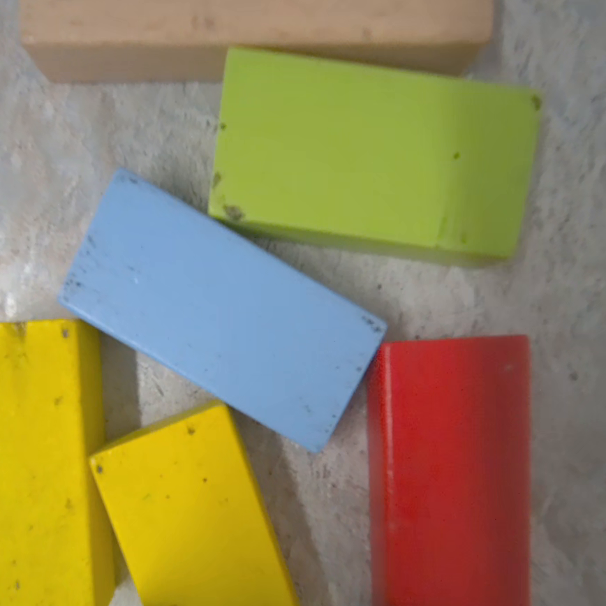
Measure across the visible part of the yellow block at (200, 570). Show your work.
True span ~ 3.0 cm
Opposite edges: (139, 593), (276, 543)
Apparent span = sqrt((276 - 139)**2 + (593 - 543)**2) = 146 px
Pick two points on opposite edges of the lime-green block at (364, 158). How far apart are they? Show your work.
True span ~ 6.2 cm
Opposite edges: (217, 137), (529, 182)
Apparent span = sqrt((529 - 217)**2 + (182 - 137)**2) = 315 px
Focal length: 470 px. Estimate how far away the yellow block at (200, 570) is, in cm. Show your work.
Depth = focal length * true span / apparent span = 470 * 3.0 / 146 = 9.7 cm
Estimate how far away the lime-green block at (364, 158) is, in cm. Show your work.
Depth = focal length * true span / apparent span = 470 * 6.2 / 315 = 9.3 cm
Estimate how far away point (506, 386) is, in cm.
9.4
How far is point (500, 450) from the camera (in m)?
0.09
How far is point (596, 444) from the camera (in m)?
0.11
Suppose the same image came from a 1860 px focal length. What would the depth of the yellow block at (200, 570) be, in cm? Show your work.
Depth = focal length * true span / apparent span = 1860 * 3.0 / 146 = 38.2 cm
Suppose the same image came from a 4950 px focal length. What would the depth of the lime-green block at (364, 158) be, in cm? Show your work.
Depth = focal length * true span / apparent span = 4950 * 6.2 / 315 = 97.4 cm
